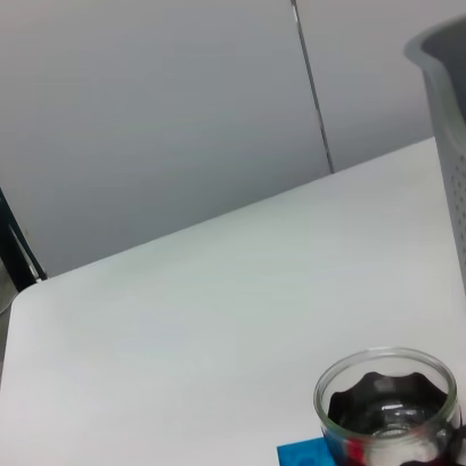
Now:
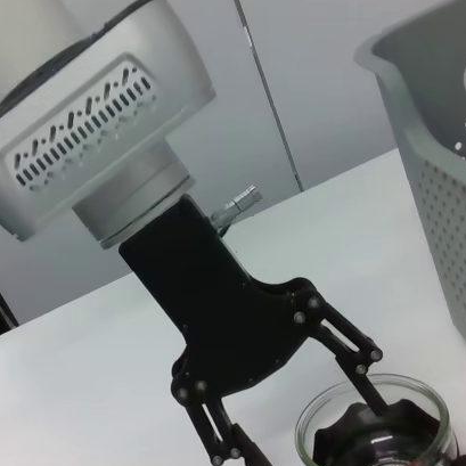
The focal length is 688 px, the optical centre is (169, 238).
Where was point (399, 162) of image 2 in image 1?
[434, 154]
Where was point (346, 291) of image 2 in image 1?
[369, 271]
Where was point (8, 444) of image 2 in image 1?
[40, 384]
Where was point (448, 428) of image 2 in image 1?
[454, 401]
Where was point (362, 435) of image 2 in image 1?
[375, 402]
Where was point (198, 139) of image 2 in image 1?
[236, 114]
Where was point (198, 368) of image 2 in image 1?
moved
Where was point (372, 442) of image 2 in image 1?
[382, 409]
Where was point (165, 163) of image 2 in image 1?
moved
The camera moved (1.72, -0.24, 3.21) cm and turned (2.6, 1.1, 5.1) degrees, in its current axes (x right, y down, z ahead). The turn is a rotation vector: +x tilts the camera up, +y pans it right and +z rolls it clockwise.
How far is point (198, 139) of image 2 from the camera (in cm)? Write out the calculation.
In image 1: (236, 114)
Lens distortion: small
Without the rotation = (236, 114) rotated by (-2.6, -1.1, -5.1) degrees = (212, 141)
Disparity in x = 212 - 198 = 14 px
Pixels from centre = 212 - 169 = 43 px
Depth = (focal length × move right - pixels from centre × move ahead) / disparity = (688 × 1.72 - 43 × 3.21) / 14 = (1183.36 - 138.03) / 14 = 1045.33 / 14 = 74.7 cm
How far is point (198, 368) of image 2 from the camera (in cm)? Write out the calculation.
In image 1: it moved, so can't triangulate
Depth by eye ≈ 31.7 cm
